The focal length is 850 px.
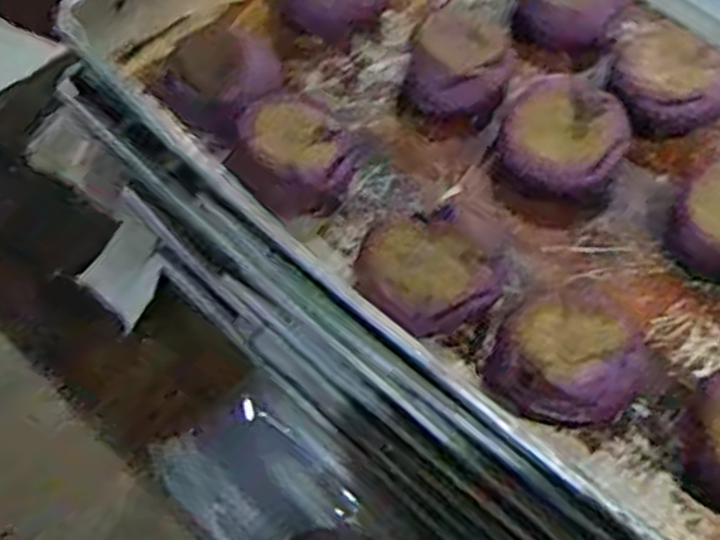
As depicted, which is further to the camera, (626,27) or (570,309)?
(626,27)

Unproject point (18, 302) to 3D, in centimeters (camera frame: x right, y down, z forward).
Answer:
(-30.8, 2.9, 77.6)

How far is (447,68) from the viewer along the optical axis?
0.595 meters

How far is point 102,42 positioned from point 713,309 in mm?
444

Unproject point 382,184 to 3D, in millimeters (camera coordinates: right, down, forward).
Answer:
(15, -57, 566)

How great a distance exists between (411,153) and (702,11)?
278mm

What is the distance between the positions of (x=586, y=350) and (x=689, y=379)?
0.265 feet

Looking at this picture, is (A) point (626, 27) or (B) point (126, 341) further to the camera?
(B) point (126, 341)

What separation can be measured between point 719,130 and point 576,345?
0.705ft

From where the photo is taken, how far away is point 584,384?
18.20 inches

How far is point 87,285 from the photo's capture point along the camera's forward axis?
0.781m

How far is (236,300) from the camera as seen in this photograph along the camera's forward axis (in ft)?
2.056

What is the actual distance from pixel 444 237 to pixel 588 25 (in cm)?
23.8

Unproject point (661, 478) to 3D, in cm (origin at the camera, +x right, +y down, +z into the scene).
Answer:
(16.8, 11.6, 46.7)

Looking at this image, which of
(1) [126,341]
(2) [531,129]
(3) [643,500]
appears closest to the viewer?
(3) [643,500]

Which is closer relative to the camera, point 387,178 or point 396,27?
point 387,178

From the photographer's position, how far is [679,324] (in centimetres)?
51.7

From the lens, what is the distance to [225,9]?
649mm

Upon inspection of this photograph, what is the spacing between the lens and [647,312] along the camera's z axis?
518mm

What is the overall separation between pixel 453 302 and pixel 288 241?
11.3cm

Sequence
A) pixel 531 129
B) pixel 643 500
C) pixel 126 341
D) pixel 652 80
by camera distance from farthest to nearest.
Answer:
pixel 126 341 > pixel 652 80 > pixel 531 129 > pixel 643 500

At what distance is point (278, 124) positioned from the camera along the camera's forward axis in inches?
20.98

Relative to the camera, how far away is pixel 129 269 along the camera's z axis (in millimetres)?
782
